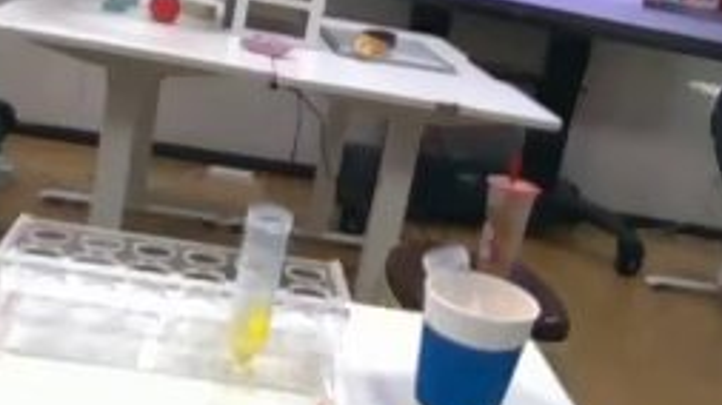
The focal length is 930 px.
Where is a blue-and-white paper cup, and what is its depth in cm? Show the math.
Position in the image: (480, 312)
Edge pixels: (420, 343), (519, 354)
Apparent size = √((519 - 420)² + (354 - 343)²) = 100 px
Real size ≈ 6.6 cm
Distance from the camera = focal length · real size / apparent size = 930 · 6.6 / 100 = 61.4 cm
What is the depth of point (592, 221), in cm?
338.7
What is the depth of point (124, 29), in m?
2.008
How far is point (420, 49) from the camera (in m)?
2.524
